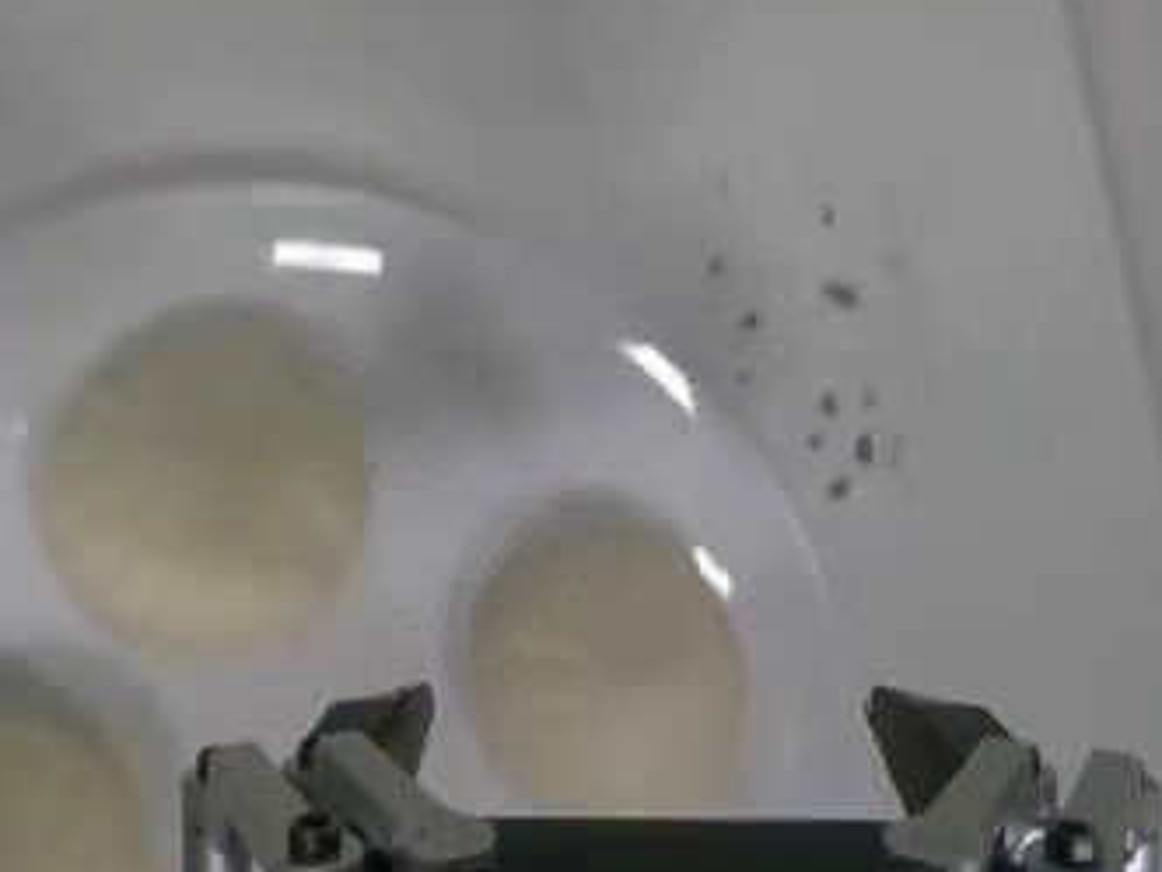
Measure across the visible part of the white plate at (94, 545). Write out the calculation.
Actual size: about 15.8 cm
Endpoints: (18, 226), (168, 856)
Size in the image = sqrt((168 - 18)^2 + (856 - 226)^2) = 648 px
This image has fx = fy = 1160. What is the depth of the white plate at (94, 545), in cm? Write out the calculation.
Distance = focal length * actual size / size in the image = 1160 * 15.8 / 648 = 28.3 cm
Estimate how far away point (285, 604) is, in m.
0.31
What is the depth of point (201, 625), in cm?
29.7
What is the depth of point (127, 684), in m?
0.29
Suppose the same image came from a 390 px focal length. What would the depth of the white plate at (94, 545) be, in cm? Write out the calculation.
Distance = focal length * actual size / size in the image = 390 * 15.8 / 648 = 9.5 cm
